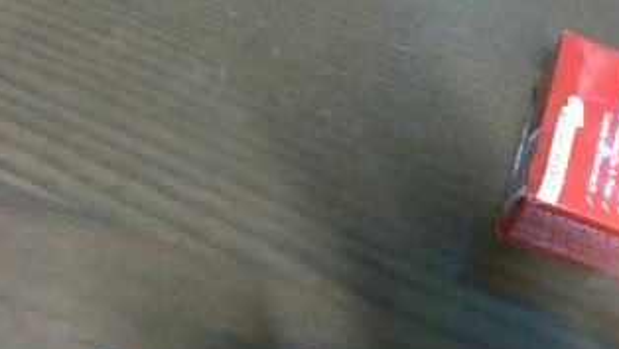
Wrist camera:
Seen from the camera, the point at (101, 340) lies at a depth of 19.1cm.
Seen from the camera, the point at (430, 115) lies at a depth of 22.9cm.
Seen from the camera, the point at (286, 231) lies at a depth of 20.6cm.
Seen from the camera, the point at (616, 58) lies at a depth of 20.1cm.
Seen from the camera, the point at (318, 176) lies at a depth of 21.6cm.
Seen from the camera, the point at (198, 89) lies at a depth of 23.2cm.
